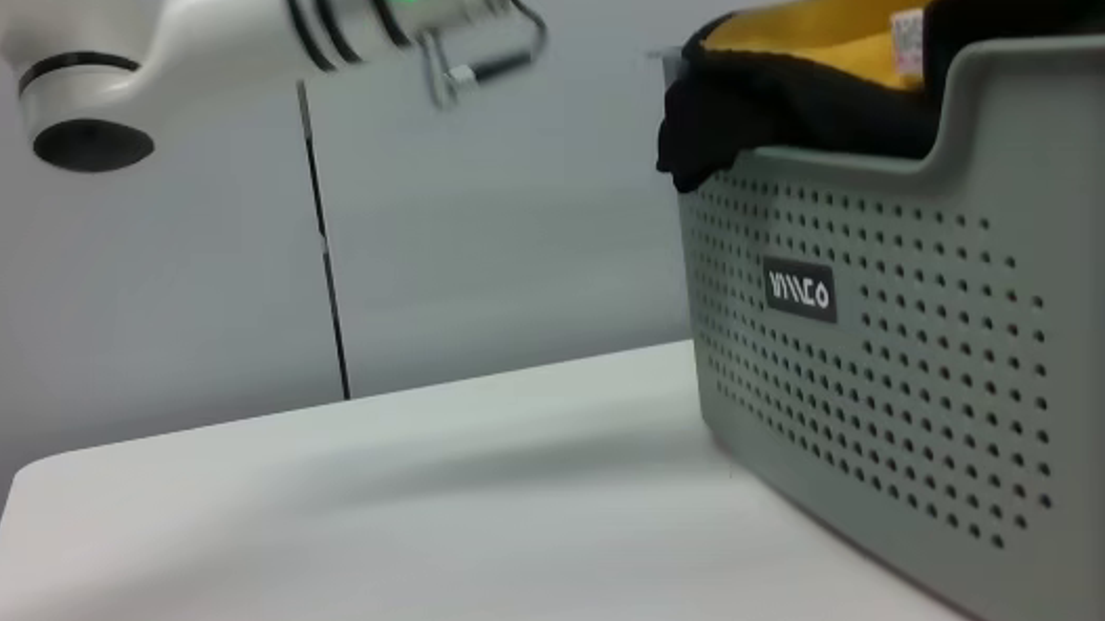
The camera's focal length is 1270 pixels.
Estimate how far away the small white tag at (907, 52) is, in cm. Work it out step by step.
Actual size ~ 2.4 cm
Edges: (907, 11), (907, 76)
Size in the image = 76 - 11 = 65 px
Distance from the camera = focal length * actual size / size in the image = 1270 * 2.4 / 65 = 46.9 cm
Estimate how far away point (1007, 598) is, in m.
0.414
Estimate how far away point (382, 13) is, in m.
0.490
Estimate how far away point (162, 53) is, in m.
0.497
